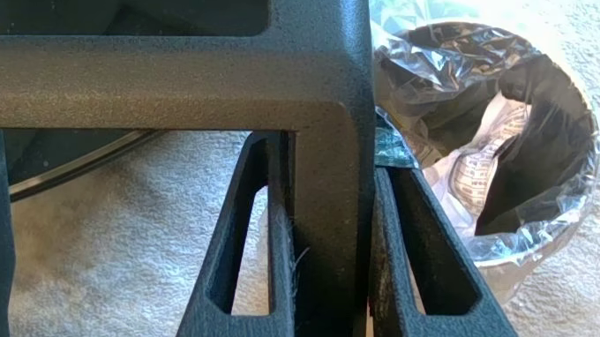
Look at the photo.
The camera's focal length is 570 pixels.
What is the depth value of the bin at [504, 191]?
around 49.7 cm
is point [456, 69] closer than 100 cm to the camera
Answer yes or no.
yes
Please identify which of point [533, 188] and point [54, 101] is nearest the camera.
point [54, 101]
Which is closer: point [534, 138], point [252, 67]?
point [252, 67]
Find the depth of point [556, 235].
around 39.9 cm
